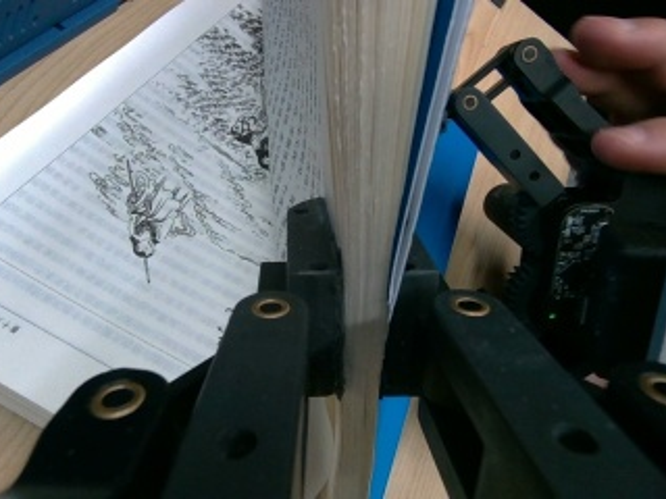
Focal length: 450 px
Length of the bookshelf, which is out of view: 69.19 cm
Is the point at (488, 358) less than 3 centimeters from the camera? (yes/no)

no

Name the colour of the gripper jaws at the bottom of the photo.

black

From this vantage point, how far off is the point near (431, 71) in cm?

7.4 centimeters

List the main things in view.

open book, black grippers, fingers, table

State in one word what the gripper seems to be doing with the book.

gripping

Please identify which of the point at (375, 113) and the point at (69, 381) is nearest the camera.

the point at (375, 113)

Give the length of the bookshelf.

69.19 cm

